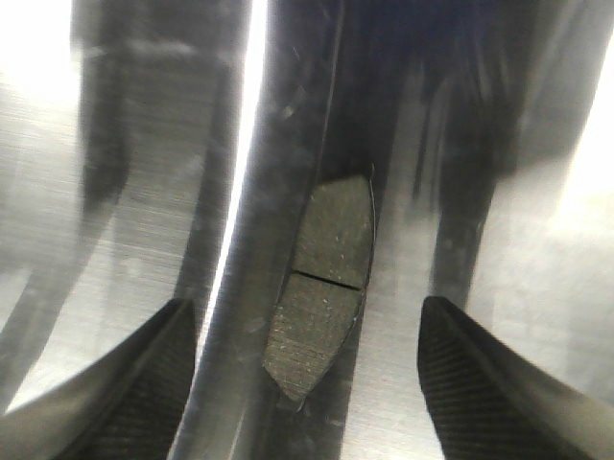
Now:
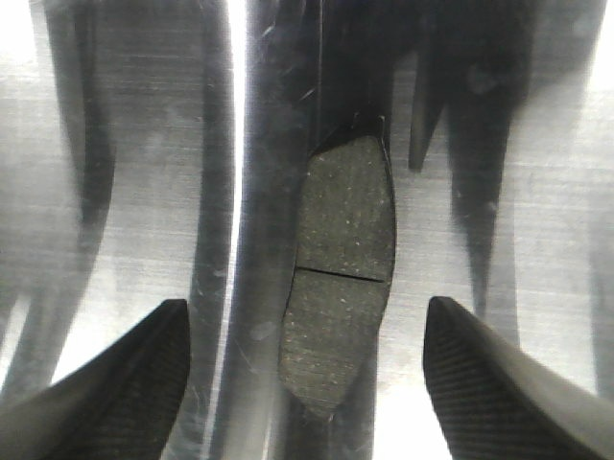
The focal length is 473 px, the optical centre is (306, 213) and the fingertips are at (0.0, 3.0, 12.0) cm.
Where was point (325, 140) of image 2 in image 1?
[326, 175]
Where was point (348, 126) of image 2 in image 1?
[346, 168]
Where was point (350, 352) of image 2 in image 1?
[325, 345]
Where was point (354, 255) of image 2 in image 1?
[338, 265]
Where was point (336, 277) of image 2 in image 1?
[322, 281]
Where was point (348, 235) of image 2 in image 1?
[336, 249]
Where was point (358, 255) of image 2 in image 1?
[341, 265]
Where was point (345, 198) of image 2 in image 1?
[337, 220]
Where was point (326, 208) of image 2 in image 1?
[322, 226]
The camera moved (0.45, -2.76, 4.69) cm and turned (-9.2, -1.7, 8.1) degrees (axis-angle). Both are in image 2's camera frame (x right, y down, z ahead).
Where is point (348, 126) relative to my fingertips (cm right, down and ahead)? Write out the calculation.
In image 1: (346, 168)
Lens distortion: small
Corrected for the turn = (346, 168) rotated by (9.2, 1.7, -8.1) degrees = (349, 83)
Disparity in y = 83 − 126 = -43 px
Pixels from centre = 83 − 213 = -130 px
Depth = (focal length × move down − pixels from centre × move ahead) / disparity = (473 × (-2.76) − (-130) × 4.69) / (-43) = (-1305.48 − (-609.7)) / (-43) = -695.78 / (-43) = 16.2 cm
Right of the camera = (x − centre x) × depth / focal length = (348 − 306) × 16.2 / 473 = 1.4 cm
Down from the camera = (y − centre y) × depth / focal length = (126 − 213) × 16.2 / 473 = -3.0 cm
Offset = (right, down, depth) − fingertips = (1.4, -3.0, 16.2) − (0.0, 3.0, 12.0) = (1.4, -6.0, 4.2) cm
Between the fingers? no
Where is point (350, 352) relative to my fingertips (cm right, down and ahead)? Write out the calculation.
In image 1: (325, 345)
Lens distortion: small
Corrected for the turn = (325, 345) rotated by (9.2, 1.7, -8.1) degrees = (351, 262)
Disparity in y = 262 − 352 = -90 px
Pixels from centre = 262 − 213 = 49 px
Depth = (focal length × move down − pixels from centre × move ahead) / disparity = (473 × (-2.76) − 49 × 4.69) / (-90) = (-1305.48 − 229.81) / (-90) = -1535.29 / (-90) = 17.1 cm
Right of the camera = (x − centre x) × depth / focal length = (350 − 306) × 17.1 / 473 = 1.6 cm
Down from the camera = (y − centre y) × depth / focal length = (352 − 213) × 17.1 / 473 = 5.0 cm
Offset = (right, down, depth) − fingertips = (1.6, 5.0, 17.1) − (0.0, 3.0, 12.0) = (1.6, 2.0, 5.1) cm
Between the fingers? no
